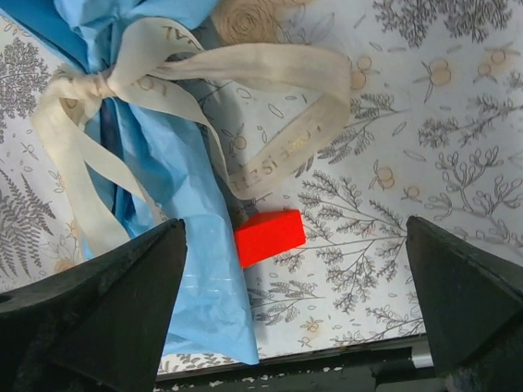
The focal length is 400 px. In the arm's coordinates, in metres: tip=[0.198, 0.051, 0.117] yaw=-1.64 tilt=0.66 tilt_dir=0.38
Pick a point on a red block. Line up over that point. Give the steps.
Red block: pixel (269, 237)
Where the gripper would land: (355, 158)
Offset right in the picture ≈ -0.052 m
Offset up in the picture ≈ -0.054 m
Picture right, in the arm's axes = (cos(yaw), sin(yaw)) = (cos(-1.64), sin(-1.64)) = (-0.069, -0.998)
Picture up, in the arm's axes = (-sin(yaw), cos(yaw)) = (0.998, -0.069)
Move = offset right × picture right + offset up × picture up = -0.052 × (-0.069, -0.998) + (-0.054) × (0.998, -0.069) = (-0.050, 0.056) m
Target = tip + move = (0.198, 0.051) + (-0.050, 0.056) = (0.148, 0.107) m
Distance to move = √((-0.050)² + 0.056²) = 0.075 m
Lined up before the move (within 0.02 m)? 0.075 ≥ 0.02, so no
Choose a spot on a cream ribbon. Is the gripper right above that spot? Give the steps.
Cream ribbon: pixel (87, 90)
Where the gripper would land: (355, 158)
Offset right in the picture ≈ -0.121 m
Offset up in the picture ≈ 0.046 m
Picture right, in the arm's axes = (cos(yaw), sin(yaw)) = (cos(-1.64), sin(-1.64)) = (-0.069, -0.998)
Picture up, in the arm's axes = (-sin(yaw), cos(yaw)) = (0.998, -0.069)
Move = offset right × picture right + offset up × picture up = -0.121 × (-0.069, -0.998) + 0.046 × (0.998, -0.069) = (0.054, 0.118) m
Target = tip + move = (0.198, 0.051) + (0.054, 0.118) = (0.252, 0.169) m
Distance to move = √(0.054² + 0.118²) = 0.130 m
Lined up (within 0.02 m)? 0.130 ≥ 0.02, so no
